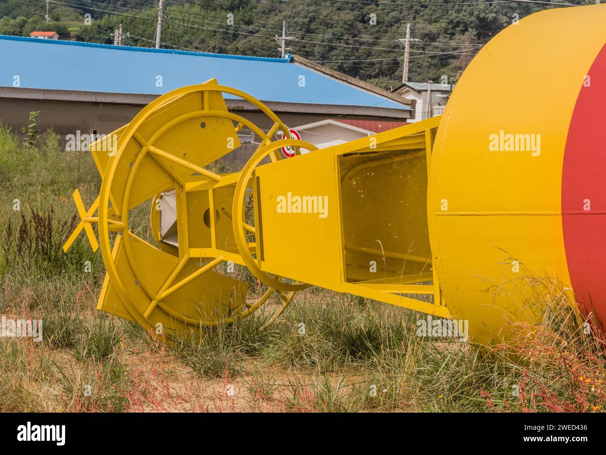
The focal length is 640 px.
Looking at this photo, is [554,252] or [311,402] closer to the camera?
[554,252]

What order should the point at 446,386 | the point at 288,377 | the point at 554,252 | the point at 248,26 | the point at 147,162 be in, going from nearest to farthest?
the point at 554,252
the point at 446,386
the point at 288,377
the point at 147,162
the point at 248,26

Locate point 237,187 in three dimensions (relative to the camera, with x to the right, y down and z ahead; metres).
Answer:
(-0.53, -0.32, 5.21)

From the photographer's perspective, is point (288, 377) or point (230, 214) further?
point (230, 214)

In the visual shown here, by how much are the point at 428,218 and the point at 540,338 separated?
889mm

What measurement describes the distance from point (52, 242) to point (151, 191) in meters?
3.01

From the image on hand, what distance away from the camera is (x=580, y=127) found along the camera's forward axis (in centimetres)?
316

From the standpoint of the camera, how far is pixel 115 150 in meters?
5.67

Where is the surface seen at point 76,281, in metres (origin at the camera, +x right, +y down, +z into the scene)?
(-2.79, 0.66, 7.88)

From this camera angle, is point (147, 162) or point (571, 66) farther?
point (147, 162)

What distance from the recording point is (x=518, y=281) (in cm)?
344

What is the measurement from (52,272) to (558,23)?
21.5 ft

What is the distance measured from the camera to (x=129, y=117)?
21.8 metres

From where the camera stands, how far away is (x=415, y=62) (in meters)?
66.6

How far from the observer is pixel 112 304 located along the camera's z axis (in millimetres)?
5557

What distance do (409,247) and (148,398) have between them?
8.43ft

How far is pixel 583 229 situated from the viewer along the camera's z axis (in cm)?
315

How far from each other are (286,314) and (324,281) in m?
2.02

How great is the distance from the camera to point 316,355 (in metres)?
5.13

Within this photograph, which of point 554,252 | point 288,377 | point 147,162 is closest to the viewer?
point 554,252

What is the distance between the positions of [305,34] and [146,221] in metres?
67.4

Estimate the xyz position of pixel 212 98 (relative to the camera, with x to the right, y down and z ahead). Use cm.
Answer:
(-89, -127, 628)

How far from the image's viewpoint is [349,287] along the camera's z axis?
4.44m
